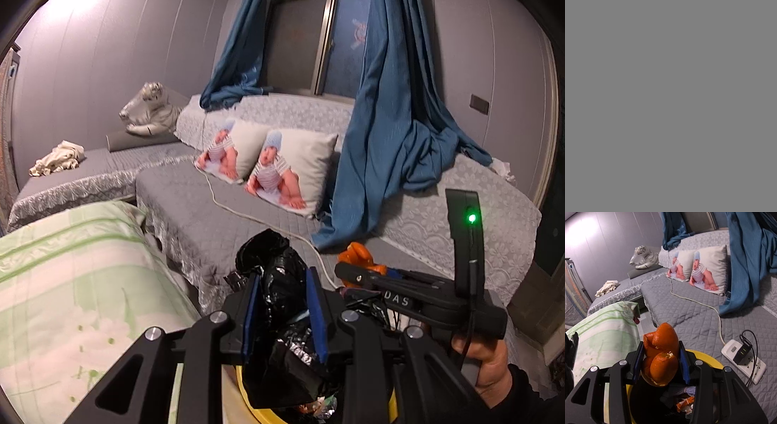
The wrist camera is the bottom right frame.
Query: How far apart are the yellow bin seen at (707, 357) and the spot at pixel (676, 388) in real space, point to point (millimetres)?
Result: 196 mm.
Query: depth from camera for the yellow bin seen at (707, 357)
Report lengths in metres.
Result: 0.228 m.
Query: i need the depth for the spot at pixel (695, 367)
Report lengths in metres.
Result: 0.075 m.
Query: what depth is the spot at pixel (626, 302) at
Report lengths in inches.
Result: 26.6 in.
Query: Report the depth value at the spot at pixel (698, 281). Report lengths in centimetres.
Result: 75.9 cm.
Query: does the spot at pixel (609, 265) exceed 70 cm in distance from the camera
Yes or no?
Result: Yes.
